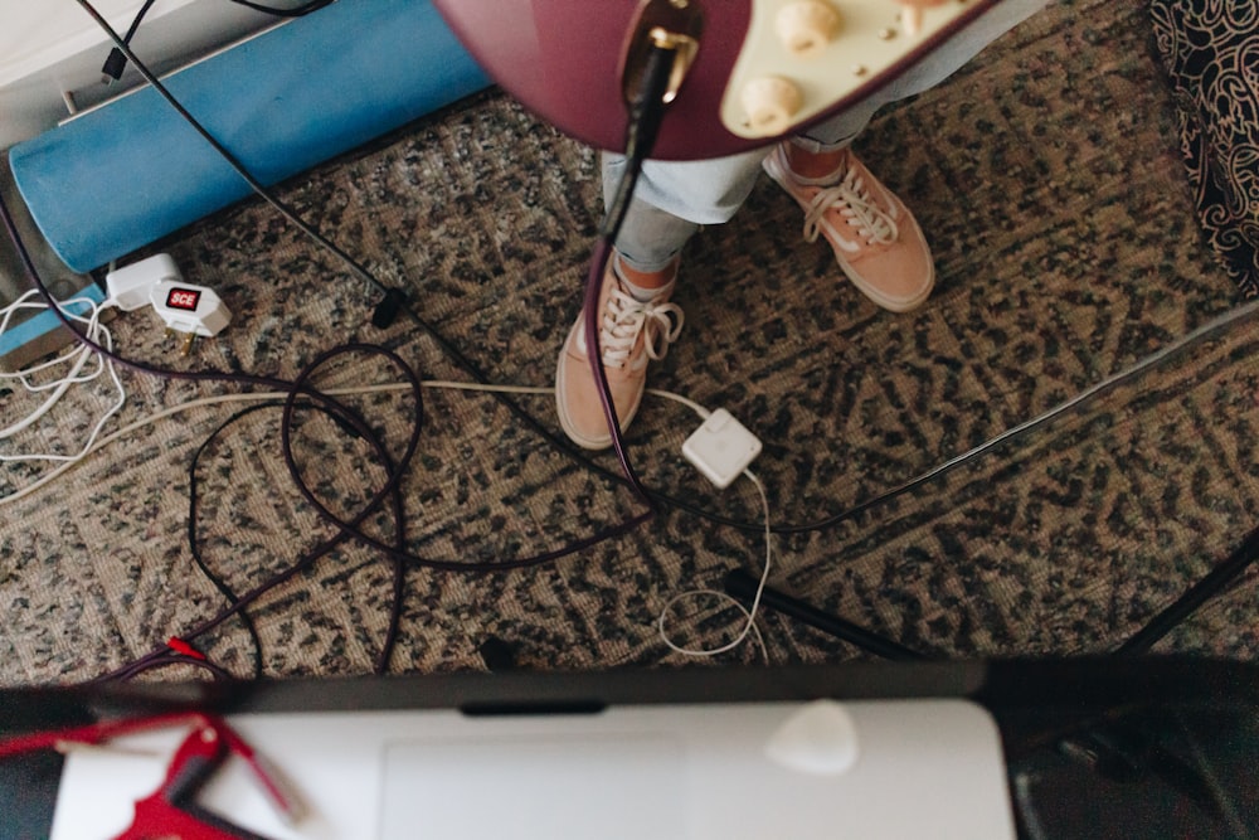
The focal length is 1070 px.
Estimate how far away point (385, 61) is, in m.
1.262
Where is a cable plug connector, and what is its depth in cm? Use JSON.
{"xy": [189, 311], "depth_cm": 127.4}
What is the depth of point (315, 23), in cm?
125.4
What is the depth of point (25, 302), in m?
1.307
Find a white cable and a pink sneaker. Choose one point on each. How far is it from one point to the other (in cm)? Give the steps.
White cable: at (727, 597), depth ≈ 122.2 cm
Pink sneaker: at (621, 360), depth ≈ 123.9 cm
Difference in the image plane ≈ 29.8 cm
Depth difference = 123.9 - 122.2 = 1.7 cm
Total distance = sqrt(difference in the image plane^2 + depth difference^2) = sqrt(29.8^2 + 1.7^2) = 29.8 cm
